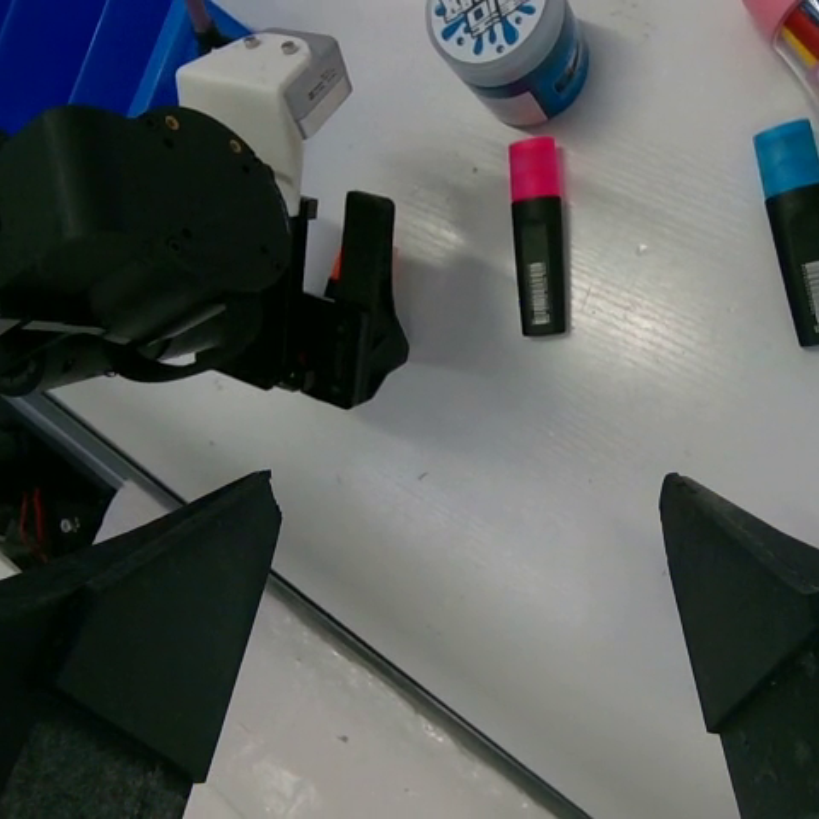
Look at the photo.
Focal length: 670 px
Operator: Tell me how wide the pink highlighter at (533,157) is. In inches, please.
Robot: 1.0 in
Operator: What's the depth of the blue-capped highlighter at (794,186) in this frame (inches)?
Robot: 12.1 in
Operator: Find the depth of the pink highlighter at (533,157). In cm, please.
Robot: 35.6 cm
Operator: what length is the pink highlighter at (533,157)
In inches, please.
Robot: 4.1 in
